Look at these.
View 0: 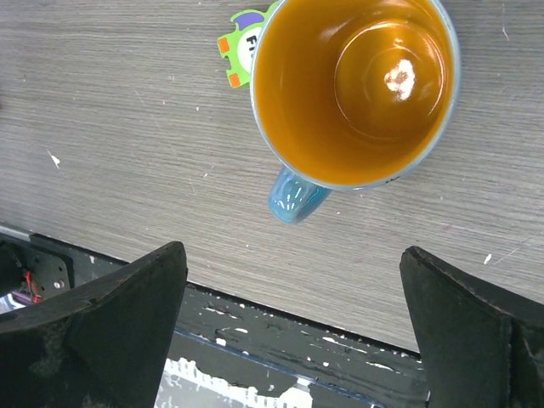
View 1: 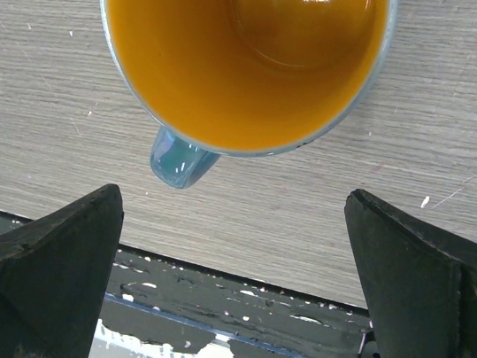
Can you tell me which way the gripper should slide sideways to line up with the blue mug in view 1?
right

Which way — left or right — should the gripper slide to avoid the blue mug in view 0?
left

